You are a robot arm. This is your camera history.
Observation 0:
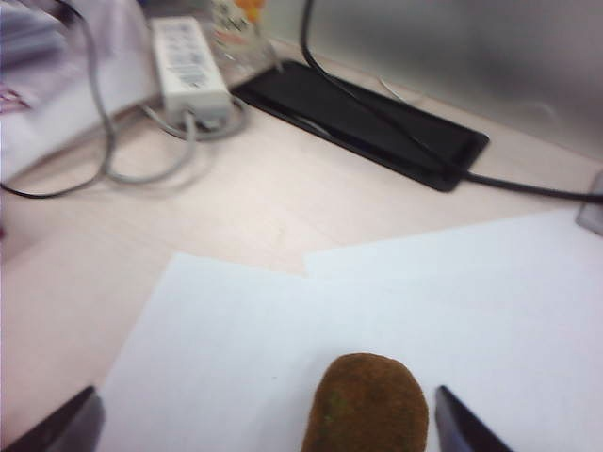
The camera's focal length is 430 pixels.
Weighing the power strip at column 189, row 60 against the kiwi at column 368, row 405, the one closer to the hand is the kiwi.
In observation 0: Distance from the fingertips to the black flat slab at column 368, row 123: 0.385 m.
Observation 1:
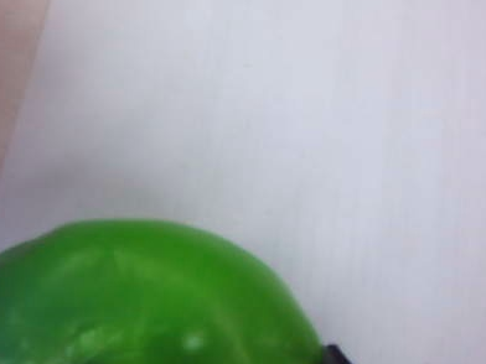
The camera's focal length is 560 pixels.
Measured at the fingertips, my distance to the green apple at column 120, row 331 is 0.015 m.
